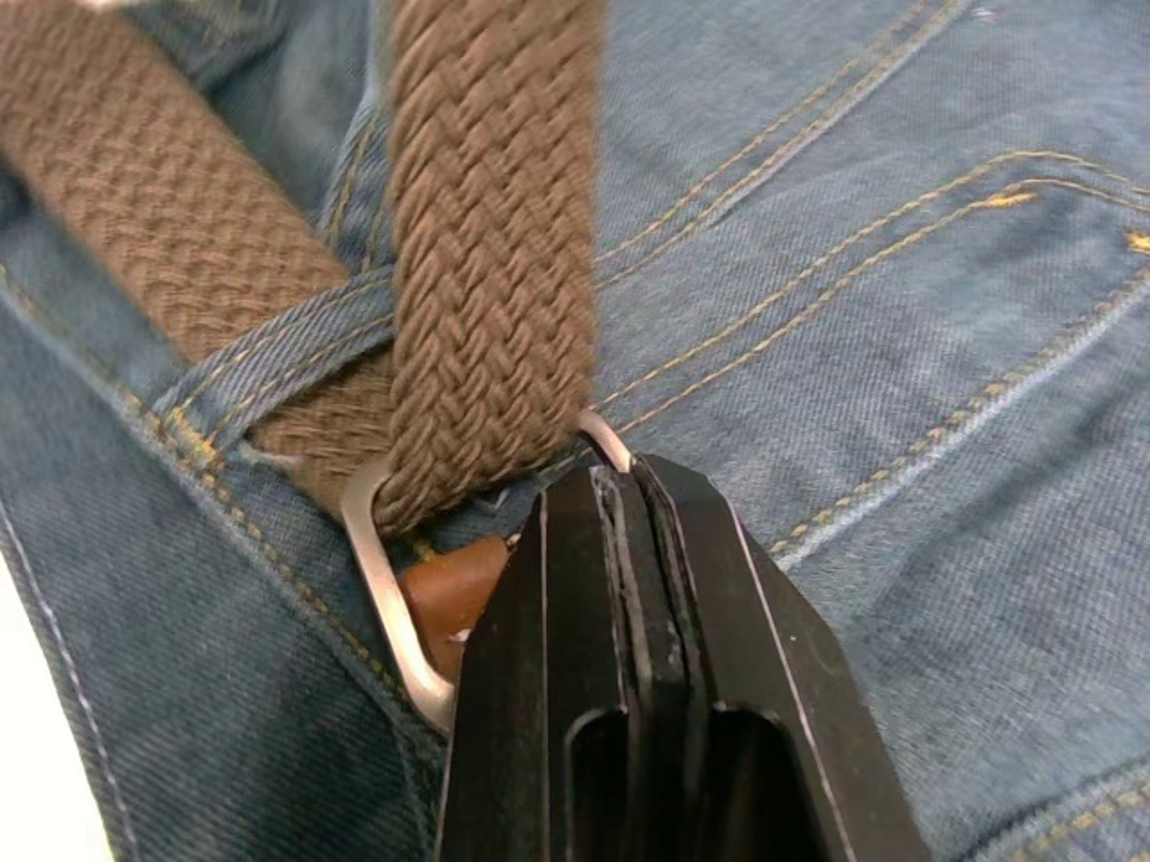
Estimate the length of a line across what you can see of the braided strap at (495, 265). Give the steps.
Physical size ≈ 2.5 cm
Endpoints: (397, 262), (591, 269)
Apparent size = √((591 − 397)² + (269 − 262)²) = 194 px
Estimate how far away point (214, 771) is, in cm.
9.2
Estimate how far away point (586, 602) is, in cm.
6.4
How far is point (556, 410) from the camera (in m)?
0.097
